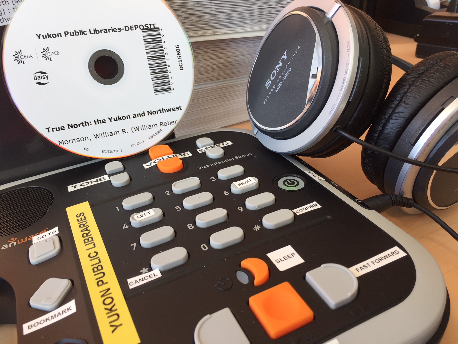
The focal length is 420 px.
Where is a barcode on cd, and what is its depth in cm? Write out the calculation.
Position in the image: (156, 60)
Opposite edges: (150, 28), (163, 92)
Span in pixels = √((163 − 150)² + (92 − 28)²) = 65 px
Actual span ≈ 4.3 cm
Distance = focal length × actual span / span in pixels = 420 × 4.3 / 65 = 27.8 cm
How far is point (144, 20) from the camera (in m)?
0.272
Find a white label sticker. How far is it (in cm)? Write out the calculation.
Position in the image: (378, 261)
Opposite edges: (352, 272), (403, 251)
Span in pixels = √((403 − 352)² + (272 − 251)²) = 55 px
Actual span ≈ 2.5 cm
Distance = focal length × actual span / span in pixels = 420 × 2.5 / 55 = 19.1 cm
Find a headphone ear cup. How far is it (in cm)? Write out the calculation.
Position in the image: (370, 86)
Opposite edges: (337, 153), (382, 30)
Span in pixels = √((382 − 337)² + (153 − 30)²) = 131 px
Actual span ≈ 7.1 cm
Distance = focal length × actual span / span in pixels = 420 × 7.1 / 131 = 22.8 cm
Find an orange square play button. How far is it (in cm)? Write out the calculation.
Position in the image: (280, 310)
Opposite edges: (249, 301), (313, 319)
Span in pixels = √((313 − 249)² + (319 − 301)²) = 66 px
Actual span ≈ 2.7 cm
Distance = focal length × actual span / span in pixels = 420 × 2.7 / 66 = 17.2 cm
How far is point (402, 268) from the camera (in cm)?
18.9
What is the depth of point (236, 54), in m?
0.346
